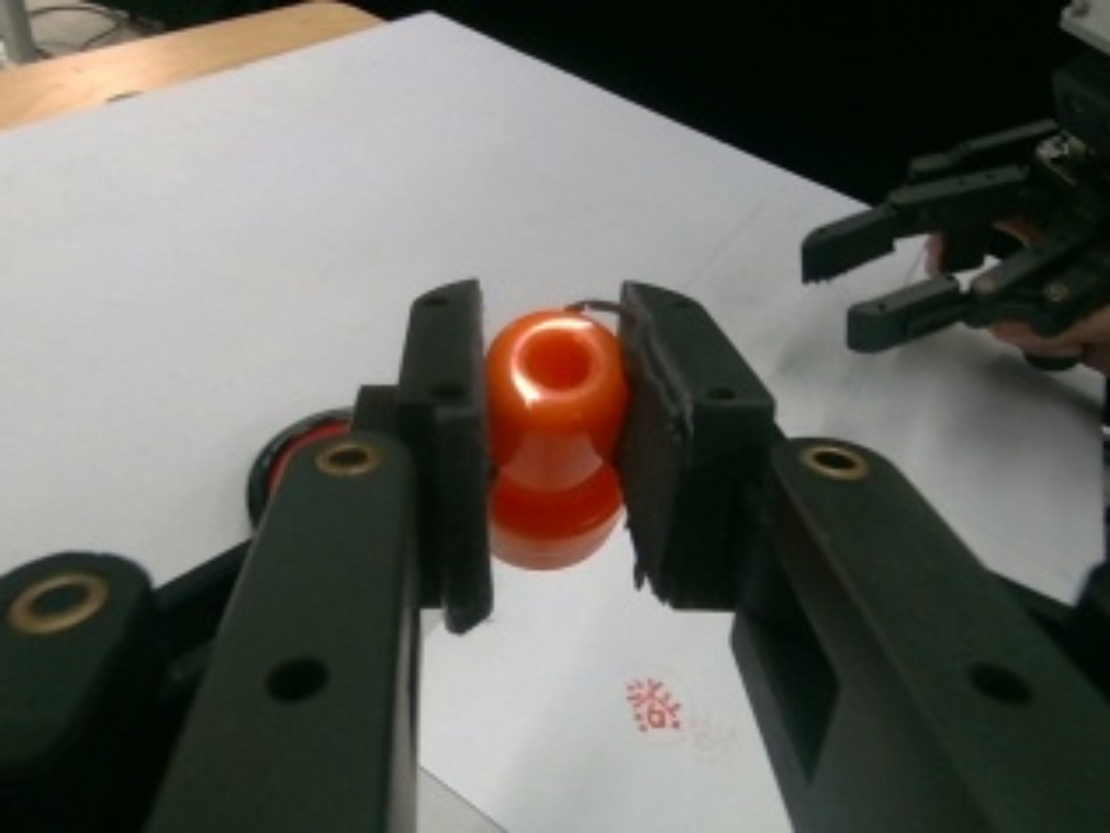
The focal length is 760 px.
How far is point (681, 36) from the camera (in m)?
0.642
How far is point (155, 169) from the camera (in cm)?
35.3
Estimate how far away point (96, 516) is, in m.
0.221
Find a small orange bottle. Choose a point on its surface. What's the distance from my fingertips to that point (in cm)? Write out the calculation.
Where the fingertips would meet: at (530, 387), depth ≈ 10.8 cm
Small orange bottle: at (555, 376), depth ≈ 10.4 cm
Forward = object depth - fingertip depth = 10.4 - 10.8 = -0.4 cm
Right of the fingertips ≈ 0.3 cm
Down from the fingertips ≈ -0.1 cm
Distance = sqrt(forward^2 + right^2 + down^2) = sqrt((-0.4)^2 + 0.3^2 + (-0.1)^2) = 0.5 cm
